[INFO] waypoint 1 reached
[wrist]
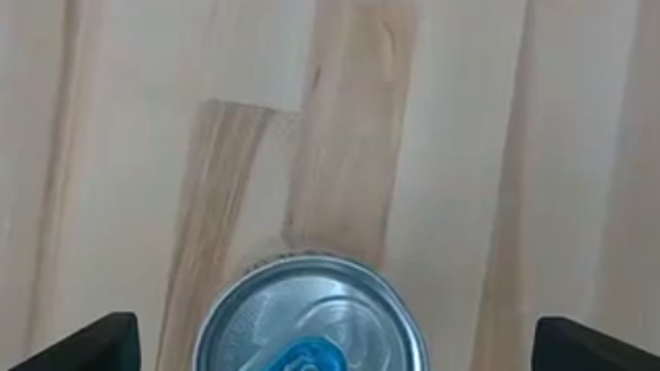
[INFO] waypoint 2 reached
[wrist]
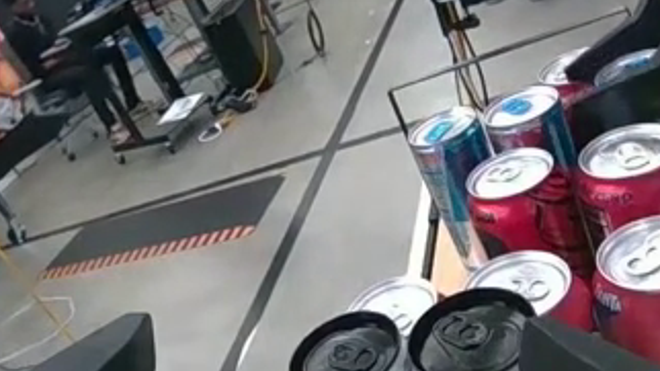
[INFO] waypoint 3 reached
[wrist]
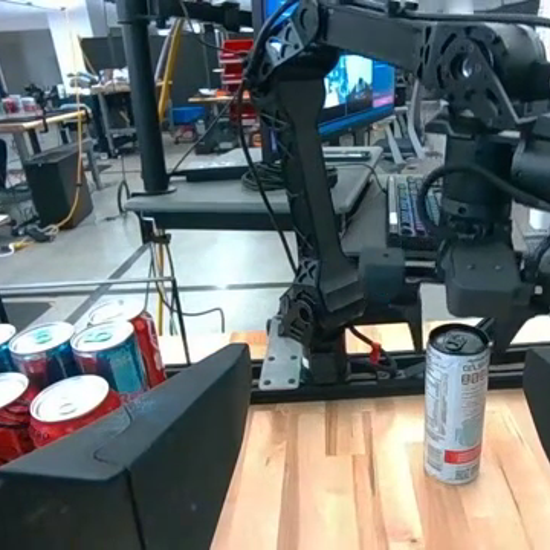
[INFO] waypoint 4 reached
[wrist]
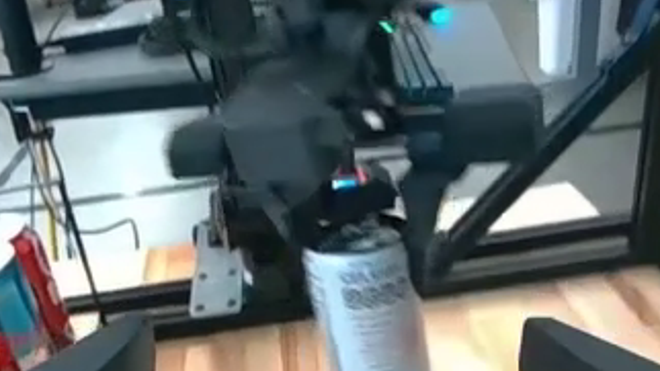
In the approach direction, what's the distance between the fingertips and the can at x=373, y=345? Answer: 20.4 cm
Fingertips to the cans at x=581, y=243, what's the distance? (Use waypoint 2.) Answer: 34.9 cm
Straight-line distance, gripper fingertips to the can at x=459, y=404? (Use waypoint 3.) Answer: 35.9 cm
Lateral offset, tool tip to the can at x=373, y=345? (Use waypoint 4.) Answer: 3.8 cm right
